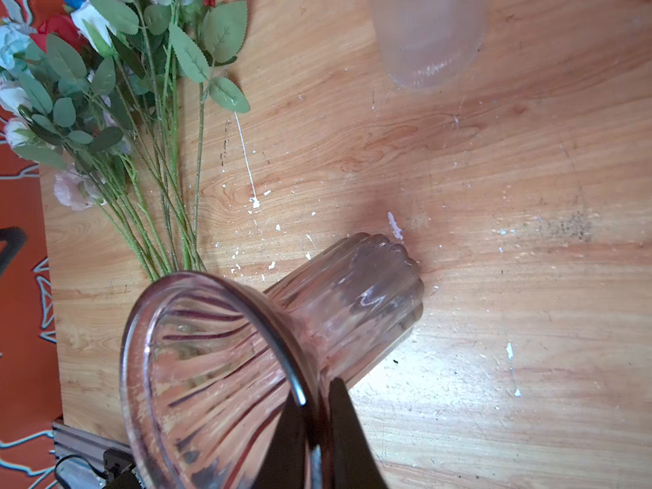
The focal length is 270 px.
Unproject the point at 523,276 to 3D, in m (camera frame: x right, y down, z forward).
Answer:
(0.165, 0.025, 0.236)

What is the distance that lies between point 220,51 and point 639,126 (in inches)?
15.73

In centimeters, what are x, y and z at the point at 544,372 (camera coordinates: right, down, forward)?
(17.9, 9.8, 23.4)

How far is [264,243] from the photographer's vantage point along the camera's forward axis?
1.120ft

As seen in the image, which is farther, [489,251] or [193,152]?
[193,152]

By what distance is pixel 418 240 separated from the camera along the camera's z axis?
268mm

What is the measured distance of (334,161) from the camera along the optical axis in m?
0.30

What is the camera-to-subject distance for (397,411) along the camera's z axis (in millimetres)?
285

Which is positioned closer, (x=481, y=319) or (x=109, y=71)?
(x=481, y=319)

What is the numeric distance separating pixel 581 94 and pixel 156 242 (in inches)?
20.55

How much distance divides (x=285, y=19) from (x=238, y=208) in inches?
8.57

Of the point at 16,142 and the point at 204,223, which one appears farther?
the point at 16,142

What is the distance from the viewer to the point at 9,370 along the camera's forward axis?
1.793 feet

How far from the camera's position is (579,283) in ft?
0.73

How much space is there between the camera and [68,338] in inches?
21.62

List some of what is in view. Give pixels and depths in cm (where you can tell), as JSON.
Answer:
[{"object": "flowers", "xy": [186, 55], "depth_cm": 30.2}, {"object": "vase", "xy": [351, 296]}]

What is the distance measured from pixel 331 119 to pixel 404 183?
10.4cm

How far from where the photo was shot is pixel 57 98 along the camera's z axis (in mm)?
379
